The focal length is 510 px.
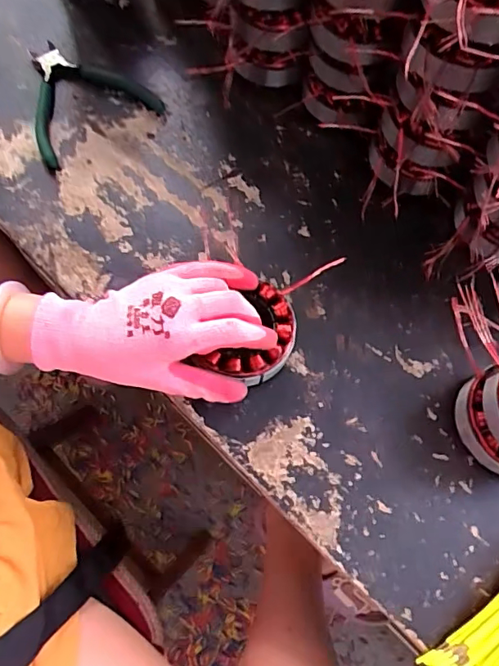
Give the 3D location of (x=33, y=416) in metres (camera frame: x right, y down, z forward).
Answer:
(-0.410, 0.159, 0.965)

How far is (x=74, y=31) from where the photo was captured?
1.785ft

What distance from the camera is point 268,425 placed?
0.408 m

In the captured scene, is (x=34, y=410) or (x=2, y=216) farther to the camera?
(x=34, y=410)

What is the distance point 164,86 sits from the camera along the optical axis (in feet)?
1.730

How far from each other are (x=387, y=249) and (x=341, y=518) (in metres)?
0.242

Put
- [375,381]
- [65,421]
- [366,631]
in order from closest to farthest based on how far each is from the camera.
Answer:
[375,381], [366,631], [65,421]

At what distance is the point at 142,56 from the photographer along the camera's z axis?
552 millimetres

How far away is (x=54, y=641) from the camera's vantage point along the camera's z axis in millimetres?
426

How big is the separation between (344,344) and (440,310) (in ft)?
0.307

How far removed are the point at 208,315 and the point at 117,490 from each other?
0.682m

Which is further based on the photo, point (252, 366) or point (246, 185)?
point (246, 185)

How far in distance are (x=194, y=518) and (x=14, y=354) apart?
0.636 metres

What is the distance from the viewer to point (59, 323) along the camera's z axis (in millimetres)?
360

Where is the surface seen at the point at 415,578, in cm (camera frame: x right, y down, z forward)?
(12.3, 18.2, 37.5)

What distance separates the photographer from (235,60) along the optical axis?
0.505 metres

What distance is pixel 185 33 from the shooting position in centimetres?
55.9

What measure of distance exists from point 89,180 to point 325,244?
0.233 m

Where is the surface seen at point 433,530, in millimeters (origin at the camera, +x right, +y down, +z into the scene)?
(141, 151, 387)

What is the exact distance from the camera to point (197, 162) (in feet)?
1.640

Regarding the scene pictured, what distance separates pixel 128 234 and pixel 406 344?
0.883 ft

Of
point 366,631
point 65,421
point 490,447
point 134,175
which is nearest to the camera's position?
point 490,447

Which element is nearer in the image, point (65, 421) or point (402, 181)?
point (402, 181)
